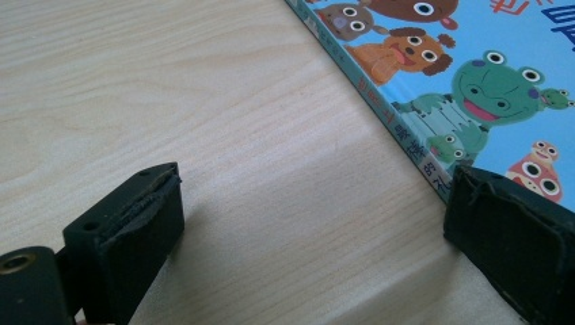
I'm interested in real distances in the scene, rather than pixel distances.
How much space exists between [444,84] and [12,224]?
0.161 m

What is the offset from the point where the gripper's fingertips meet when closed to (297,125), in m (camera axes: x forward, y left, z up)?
(0.005, 0.005, 0.022)

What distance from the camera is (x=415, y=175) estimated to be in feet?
0.359

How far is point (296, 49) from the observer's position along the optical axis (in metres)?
0.136

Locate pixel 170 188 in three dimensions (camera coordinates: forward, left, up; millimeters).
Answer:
(80, 32, -7)

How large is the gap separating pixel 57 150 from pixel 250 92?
0.078 metres

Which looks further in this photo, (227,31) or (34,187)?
(227,31)

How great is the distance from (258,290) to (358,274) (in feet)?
0.106

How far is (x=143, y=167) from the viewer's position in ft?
0.366

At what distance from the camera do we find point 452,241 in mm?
95

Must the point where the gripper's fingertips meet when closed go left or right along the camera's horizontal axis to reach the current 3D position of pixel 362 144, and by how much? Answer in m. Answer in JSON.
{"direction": "right", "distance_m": 0.020}

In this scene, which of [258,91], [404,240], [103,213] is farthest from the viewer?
[258,91]

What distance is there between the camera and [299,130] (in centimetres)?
11.7

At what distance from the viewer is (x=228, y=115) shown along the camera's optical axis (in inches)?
4.75

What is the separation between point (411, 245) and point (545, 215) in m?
0.043

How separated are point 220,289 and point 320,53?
10.6cm

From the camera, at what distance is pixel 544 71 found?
11.7 cm

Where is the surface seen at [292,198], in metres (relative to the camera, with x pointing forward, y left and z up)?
(0.106, -0.002, -0.013)

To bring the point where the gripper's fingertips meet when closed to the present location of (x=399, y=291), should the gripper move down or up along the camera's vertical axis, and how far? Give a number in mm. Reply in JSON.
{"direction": "down", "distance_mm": 33}

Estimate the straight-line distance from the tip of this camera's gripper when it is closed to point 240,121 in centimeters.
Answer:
3.8

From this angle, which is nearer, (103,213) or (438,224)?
(103,213)

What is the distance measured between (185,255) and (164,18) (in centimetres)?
11.8

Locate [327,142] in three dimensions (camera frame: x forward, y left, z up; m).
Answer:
(0.115, -0.016, 0.008)

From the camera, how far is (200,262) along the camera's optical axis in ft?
0.318

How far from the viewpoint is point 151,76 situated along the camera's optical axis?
0.426 feet

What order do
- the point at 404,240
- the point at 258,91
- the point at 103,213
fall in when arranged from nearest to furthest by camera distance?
the point at 103,213 < the point at 404,240 < the point at 258,91
